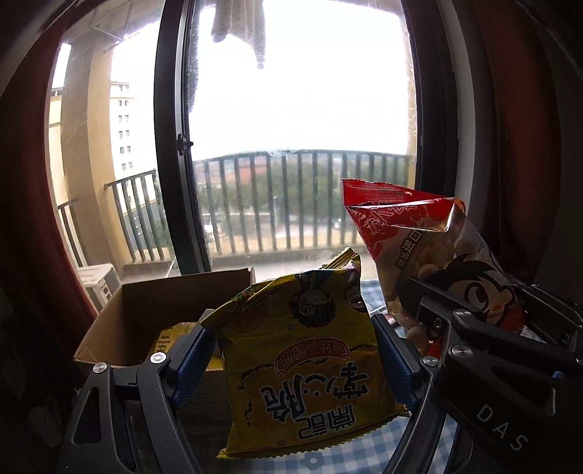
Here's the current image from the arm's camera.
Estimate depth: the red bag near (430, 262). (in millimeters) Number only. 107
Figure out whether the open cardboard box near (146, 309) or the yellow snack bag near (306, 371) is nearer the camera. yellow snack bag
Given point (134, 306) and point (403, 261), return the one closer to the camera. point (403, 261)
